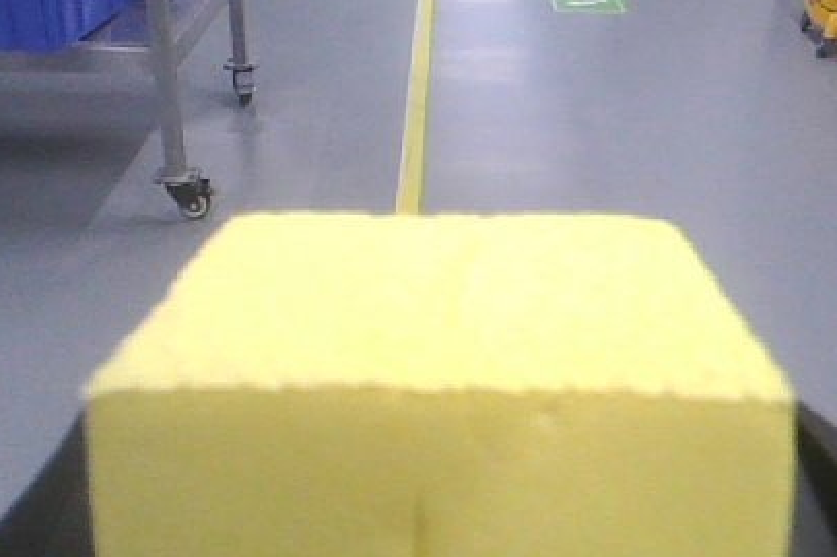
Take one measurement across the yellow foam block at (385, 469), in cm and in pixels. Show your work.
Actual size ≈ 5.3 cm
Endpoints: (91, 469), (790, 469)
Apparent size = 790 - 91 = 699 px
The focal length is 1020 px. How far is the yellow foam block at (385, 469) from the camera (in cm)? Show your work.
Depth = focal length · actual size / apparent size = 1020 · 5.3 / 699 = 7.7 cm
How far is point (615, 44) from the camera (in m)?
3.29
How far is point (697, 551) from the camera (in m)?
0.08
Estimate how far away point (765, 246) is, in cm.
212.3
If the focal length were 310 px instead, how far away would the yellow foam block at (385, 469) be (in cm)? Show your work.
Depth = focal length · actual size / apparent size = 310 · 5.3 / 699 = 2.4 cm
